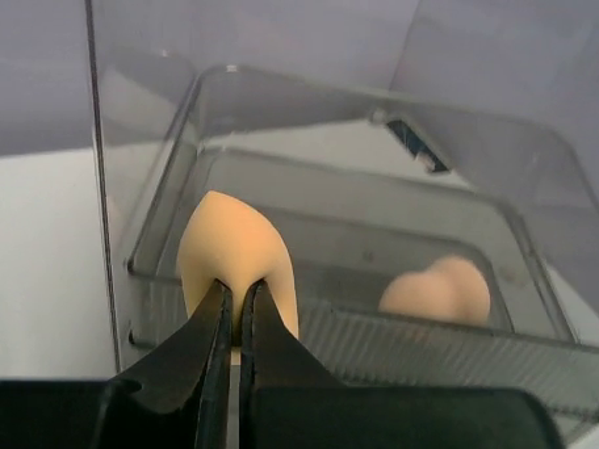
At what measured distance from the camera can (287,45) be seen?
1.875ft

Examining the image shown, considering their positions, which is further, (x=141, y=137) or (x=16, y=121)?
(x=141, y=137)

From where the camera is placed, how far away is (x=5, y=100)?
18.62 inches

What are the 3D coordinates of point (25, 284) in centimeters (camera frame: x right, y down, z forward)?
(-20.8, 4.5, 37.5)

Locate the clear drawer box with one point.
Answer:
[438,359]

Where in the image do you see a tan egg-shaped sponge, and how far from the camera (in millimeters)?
(237, 244), 143 millimeters

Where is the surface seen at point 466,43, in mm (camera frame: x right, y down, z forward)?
(178, -193, 566)

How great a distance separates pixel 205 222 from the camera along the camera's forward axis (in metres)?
0.15

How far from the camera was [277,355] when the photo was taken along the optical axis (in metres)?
0.09

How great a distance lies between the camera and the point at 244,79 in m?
0.34

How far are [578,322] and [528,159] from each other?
0.12 metres

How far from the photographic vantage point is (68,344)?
34.4 cm

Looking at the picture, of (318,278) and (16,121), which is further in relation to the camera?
(16,121)

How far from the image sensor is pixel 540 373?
25.3cm

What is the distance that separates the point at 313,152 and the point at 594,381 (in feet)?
1.26

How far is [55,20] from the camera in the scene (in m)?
0.45

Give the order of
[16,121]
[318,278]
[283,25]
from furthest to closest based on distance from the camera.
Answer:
[283,25] → [16,121] → [318,278]

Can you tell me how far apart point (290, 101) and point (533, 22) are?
0.848ft

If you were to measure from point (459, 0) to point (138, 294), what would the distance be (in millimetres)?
500
